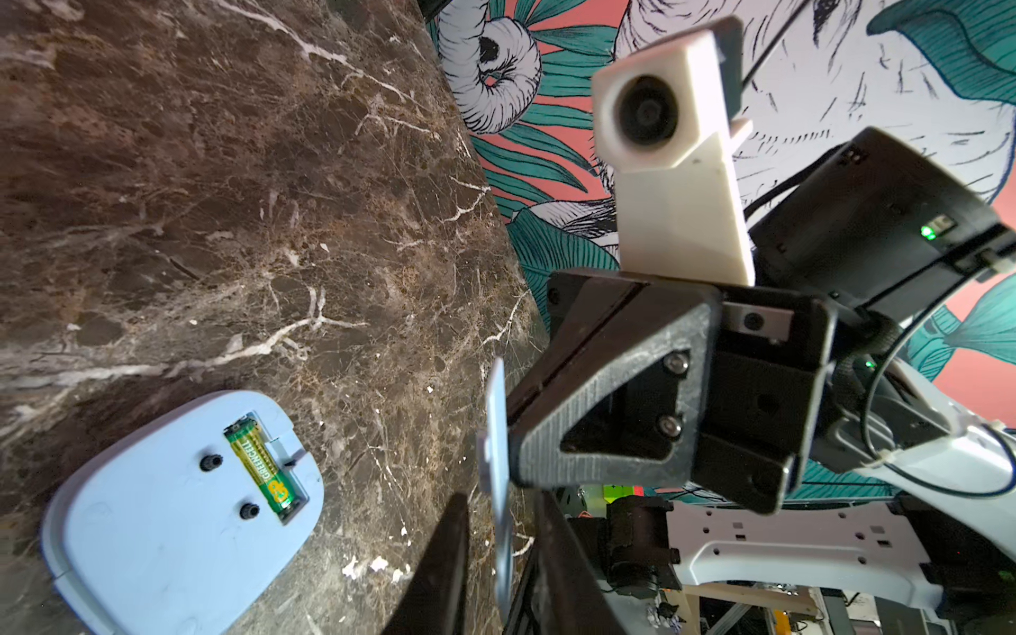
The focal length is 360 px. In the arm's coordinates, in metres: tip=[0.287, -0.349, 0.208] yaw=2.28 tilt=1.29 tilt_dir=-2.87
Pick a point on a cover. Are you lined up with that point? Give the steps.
Cover: at (498, 439)
Spot straight below the gripper: (230, 533)
Error right in the image ~ -0.018 m, ignoring height (the point only appears right of the landing spot because of the viewpoint)
Error up in the image ~ 0.011 m
Image right, in the arm's axes = (cos(yaw), sin(yaw)) = (cos(2.28), sin(2.28)) = (-0.651, 0.759)
Image up, in the arm's axes = (-sin(yaw), cos(yaw)) = (-0.759, -0.651)
Move = error right * image right + error up * image up = -0.018 * (-0.651, 0.759) + 0.011 * (-0.759, -0.651) = (0.003, -0.021) m
Goal = tip + move = (0.287, -0.349) + (0.003, -0.021) = (0.290, -0.370) m
Distance to move = sqrt(0.003**2 + (-0.021)**2) = 0.021 m
Lined up (within 0.02 m)? 0.021 >= 0.02, so no
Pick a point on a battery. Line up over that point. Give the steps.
Battery: at (264, 466)
Spot straight below the gripper: (230, 533)
Error right in the image ~ 0.006 m
Error up in the image ~ 0.028 m
Image right, in the arm's axes = (cos(yaw), sin(yaw)) = (cos(2.28), sin(2.28)) = (-0.651, 0.759)
Image up, in the arm's axes = (-sin(yaw), cos(yaw)) = (-0.759, -0.651)
Move = error right * image right + error up * image up = 0.006 * (-0.651, 0.759) + 0.028 * (-0.759, -0.651) = (-0.025, -0.014) m
Goal = tip + move = (0.287, -0.349) + (-0.025, -0.014) = (0.262, -0.363) m
Distance to move = sqrt((-0.025)**2 + (-0.014)**2) = 0.029 m
Already lined up (within 0.02 m)? 0.029 >= 0.02, so no
